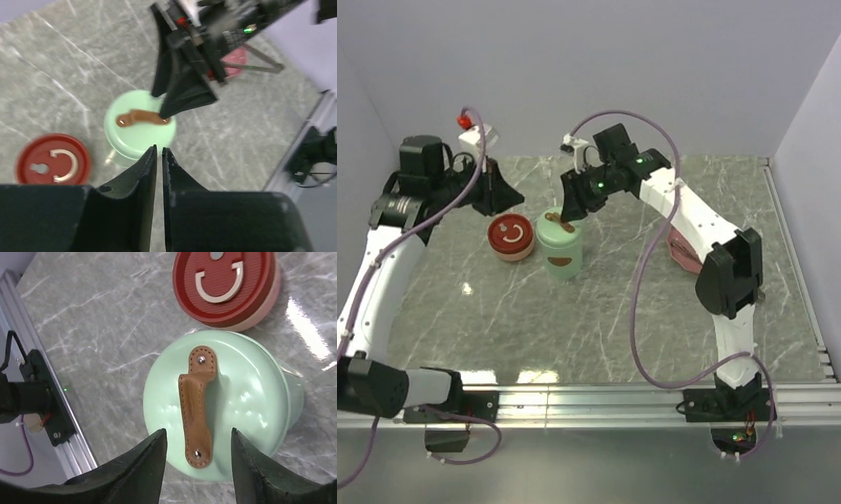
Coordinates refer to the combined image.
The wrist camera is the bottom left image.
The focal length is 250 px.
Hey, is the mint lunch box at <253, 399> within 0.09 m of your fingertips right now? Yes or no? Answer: Yes
